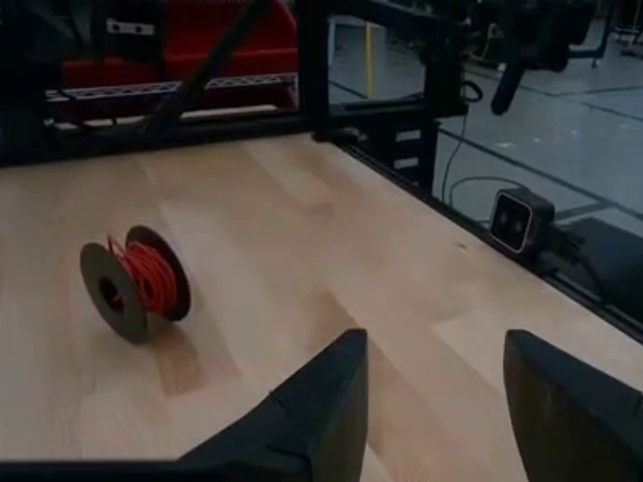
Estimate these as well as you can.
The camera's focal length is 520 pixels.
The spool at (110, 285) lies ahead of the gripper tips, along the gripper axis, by 20.6 cm.
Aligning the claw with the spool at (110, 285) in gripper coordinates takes 18.9 cm left and 6.9 cm down.
